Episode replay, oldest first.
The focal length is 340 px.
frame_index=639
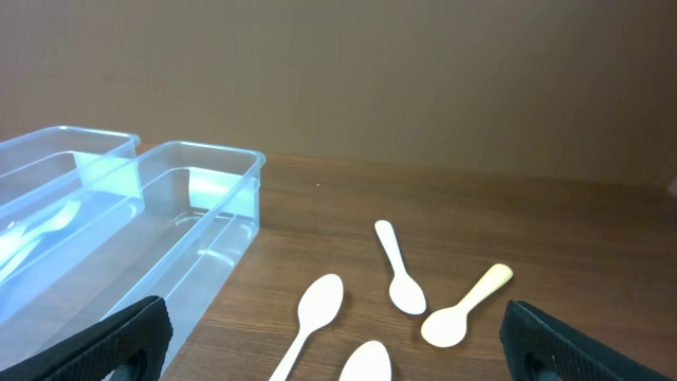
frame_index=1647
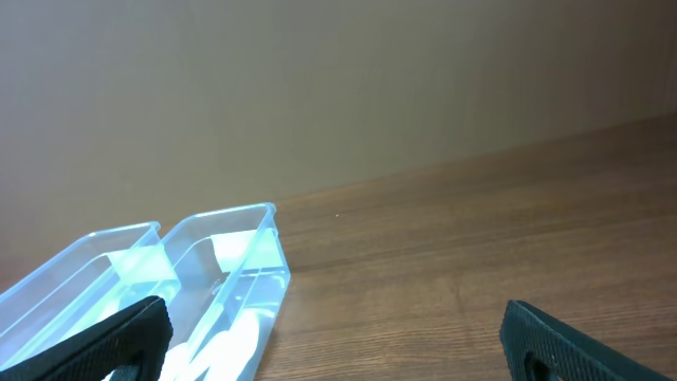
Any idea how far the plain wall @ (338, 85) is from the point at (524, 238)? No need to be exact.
about 0.35 meters

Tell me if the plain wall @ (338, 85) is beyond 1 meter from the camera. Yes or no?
no

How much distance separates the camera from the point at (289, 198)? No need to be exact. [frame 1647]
about 0.65 meters

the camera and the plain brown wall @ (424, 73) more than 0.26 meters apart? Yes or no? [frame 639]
yes

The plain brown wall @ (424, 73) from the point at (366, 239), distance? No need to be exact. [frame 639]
about 0.29 meters

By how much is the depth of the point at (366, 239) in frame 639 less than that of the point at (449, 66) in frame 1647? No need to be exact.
0.11 meters

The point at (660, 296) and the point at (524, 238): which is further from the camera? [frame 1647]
the point at (524, 238)

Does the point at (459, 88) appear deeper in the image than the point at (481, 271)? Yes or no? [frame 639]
yes

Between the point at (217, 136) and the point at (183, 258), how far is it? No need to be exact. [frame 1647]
about 0.25 meters

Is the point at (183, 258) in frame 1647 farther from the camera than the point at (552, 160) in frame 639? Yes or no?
no

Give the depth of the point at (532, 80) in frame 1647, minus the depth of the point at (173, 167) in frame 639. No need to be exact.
0.14 meters

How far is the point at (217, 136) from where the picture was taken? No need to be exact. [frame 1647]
about 0.60 meters

